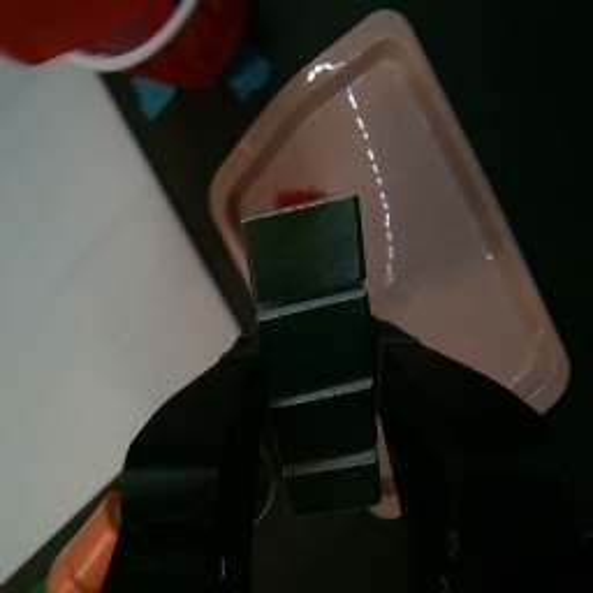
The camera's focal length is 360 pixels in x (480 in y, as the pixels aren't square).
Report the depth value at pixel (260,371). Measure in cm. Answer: Pixel (260,371) sits about 11.4 cm away.
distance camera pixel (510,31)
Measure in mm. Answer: That's 224 mm.
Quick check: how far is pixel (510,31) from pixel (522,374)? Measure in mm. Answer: 166 mm or so.
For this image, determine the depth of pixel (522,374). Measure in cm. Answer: 24.4 cm or so.
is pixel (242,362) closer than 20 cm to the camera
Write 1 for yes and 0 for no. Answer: 1
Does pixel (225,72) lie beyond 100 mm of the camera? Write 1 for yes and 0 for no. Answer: 1
